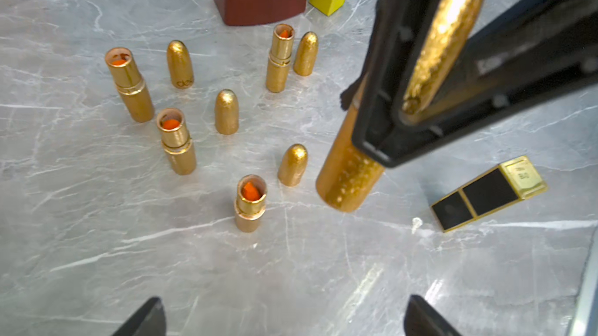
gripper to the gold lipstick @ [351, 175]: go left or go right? Right.
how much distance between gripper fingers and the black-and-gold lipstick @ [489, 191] 160mm.
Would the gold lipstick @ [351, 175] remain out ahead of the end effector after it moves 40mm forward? No.
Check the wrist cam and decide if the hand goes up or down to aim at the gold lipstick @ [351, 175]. Up.
